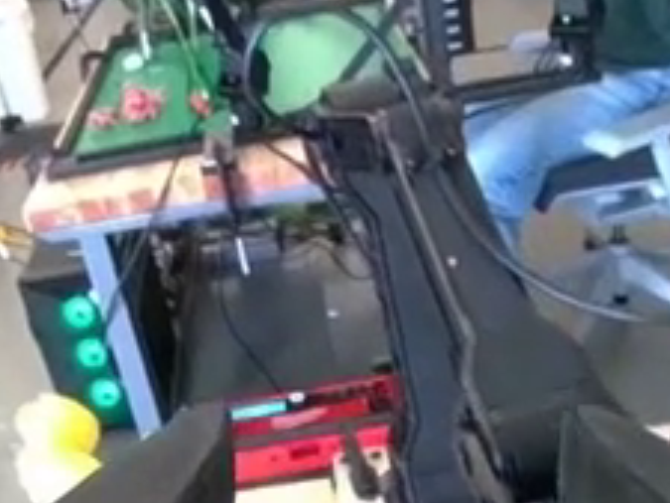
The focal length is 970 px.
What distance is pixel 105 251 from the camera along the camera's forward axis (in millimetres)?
1747

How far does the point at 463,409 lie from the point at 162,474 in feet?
1.33

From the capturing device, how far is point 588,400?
0.45 m

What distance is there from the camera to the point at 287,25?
7.376ft

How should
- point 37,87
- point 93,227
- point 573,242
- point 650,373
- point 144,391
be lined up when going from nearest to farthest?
point 93,227 < point 144,391 < point 650,373 < point 573,242 < point 37,87

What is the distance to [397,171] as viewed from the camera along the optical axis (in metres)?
0.54

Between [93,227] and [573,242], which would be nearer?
[93,227]

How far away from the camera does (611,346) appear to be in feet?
8.51

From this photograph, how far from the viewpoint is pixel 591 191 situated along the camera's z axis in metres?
2.24

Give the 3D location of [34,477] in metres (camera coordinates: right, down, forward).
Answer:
(-0.157, 0.118, 0.496)

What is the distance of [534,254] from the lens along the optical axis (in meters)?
2.95

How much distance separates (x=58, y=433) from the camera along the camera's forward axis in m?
0.51

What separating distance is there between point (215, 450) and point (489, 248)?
428 millimetres

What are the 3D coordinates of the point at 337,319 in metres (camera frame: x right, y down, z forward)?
(0.007, 0.175, 2.444)

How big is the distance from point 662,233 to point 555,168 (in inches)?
38.30

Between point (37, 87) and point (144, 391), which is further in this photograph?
point (37, 87)

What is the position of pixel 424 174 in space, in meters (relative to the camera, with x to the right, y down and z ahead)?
(0.050, -0.043, 0.540)

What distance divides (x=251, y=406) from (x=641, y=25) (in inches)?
42.78

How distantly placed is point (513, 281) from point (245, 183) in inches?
48.77

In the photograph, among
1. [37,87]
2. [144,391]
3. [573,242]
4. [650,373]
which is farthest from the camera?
[37,87]

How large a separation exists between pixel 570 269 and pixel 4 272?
204.1cm

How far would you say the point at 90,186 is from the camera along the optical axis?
1760mm
